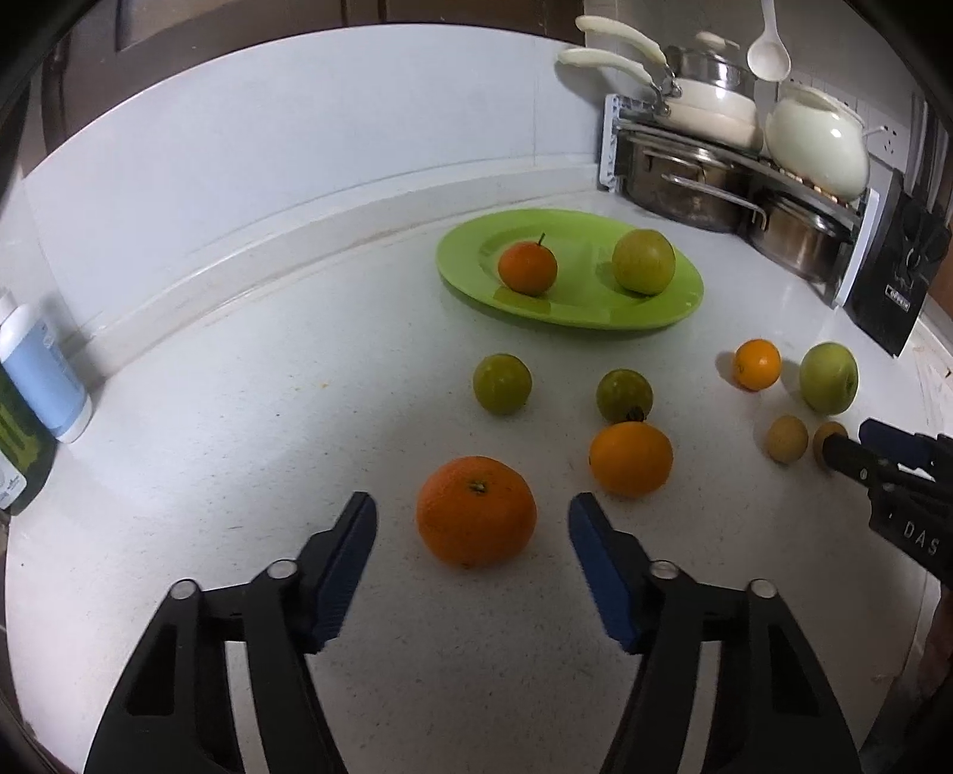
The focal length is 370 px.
Query: After a pan to centre the yellow-green fruit at [643, 256] that goes twice as far as needed, on which side of centre does the yellow-green fruit at [643, 256] end up, right or left?
A: left
B: right
Result: A: left
Query: After a horizontal flip of the picture, which one should I tell a viewer is the leftmost, the yellow-green fruit at [643, 256] or the orange citrus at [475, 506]?
A: the yellow-green fruit
B: the orange citrus
Result: A: the yellow-green fruit
Query: Suppose you skip the yellow-green fruit at [643, 256] except when it is farther from the camera than the orange citrus. Do you skip the yellow-green fruit at [643, 256]?
A: yes
B: no
Result: B: no
